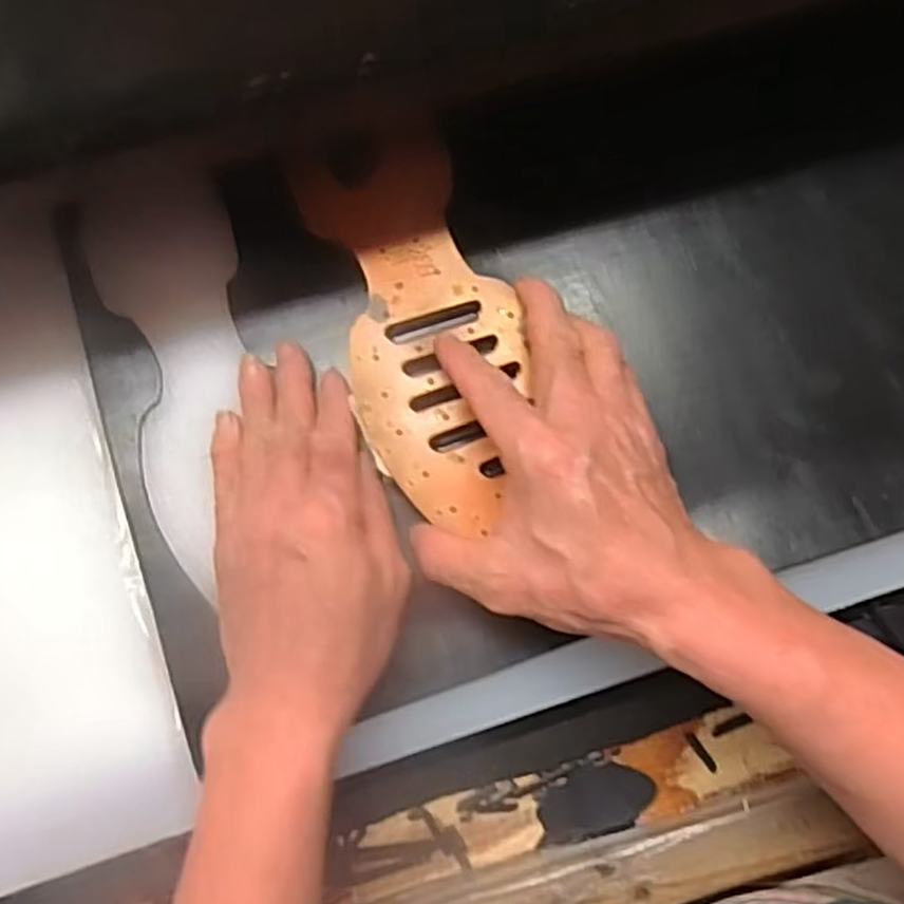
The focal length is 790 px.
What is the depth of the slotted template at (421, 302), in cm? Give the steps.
Opposite edges: (366, 131), (481, 536)
Actual size ~ 20.5 cm
Apparent size = sqrt((481 - 366)**2 + (536 - 131)**2) = 421 px
Distance from the camera = focal length * actual size / apparent size = 790 * 20.5 / 421 = 38.5 cm
